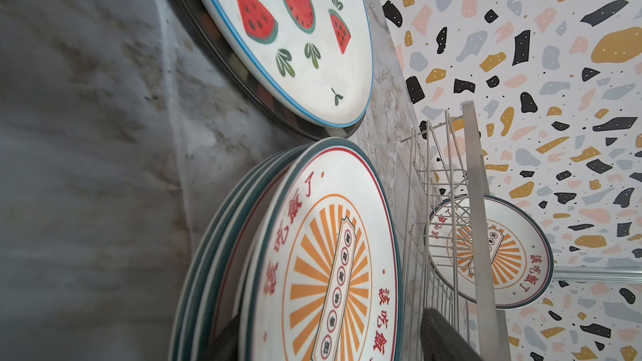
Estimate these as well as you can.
- What would it take, sideways and vertically, for the arm to point at the plate @ column 284, row 2?
(A) left: 1.3 inches, up: 4.5 inches
(B) right: 1.3 inches, up: 4.5 inches
(C) left: 1.3 inches, down: 4.5 inches
(D) right: 1.3 inches, down: 4.5 inches
- (A) left: 1.3 inches, up: 4.5 inches
- tcp to the dish rack @ column 416, row 278 along the approach axis, how far
(A) 4.4 inches
(B) 9.4 inches
(C) 19.9 inches
- (B) 9.4 inches
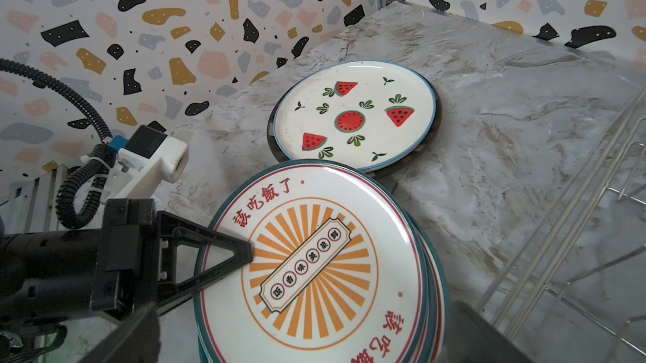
- tcp to the plate @ column 357, row 114 along the approach axis, how far
(A) 23.9 inches
(B) 12.0 inches
- (B) 12.0 inches
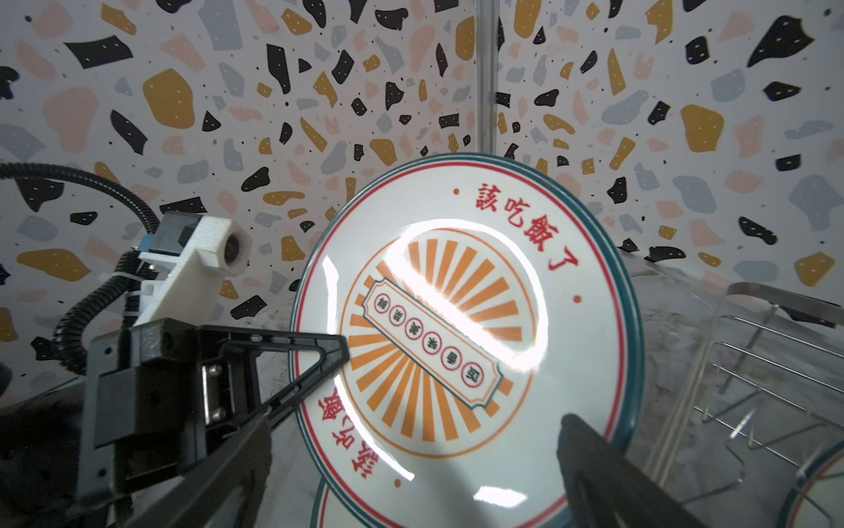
- tcp to the dish rack @ column 754, row 420 along the approach axis, how far
(A) 2.7 inches
(B) 4.9 inches
- (B) 4.9 inches
